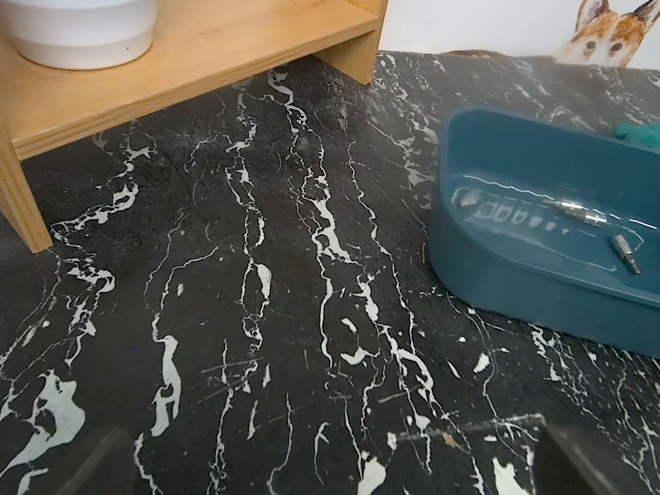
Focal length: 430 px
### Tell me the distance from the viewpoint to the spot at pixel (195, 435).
22.6 cm.

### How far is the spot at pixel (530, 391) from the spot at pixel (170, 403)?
20.8 cm.

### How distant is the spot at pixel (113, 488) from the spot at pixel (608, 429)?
27.2 cm.

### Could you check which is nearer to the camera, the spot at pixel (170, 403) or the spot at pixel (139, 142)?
The spot at pixel (170, 403).

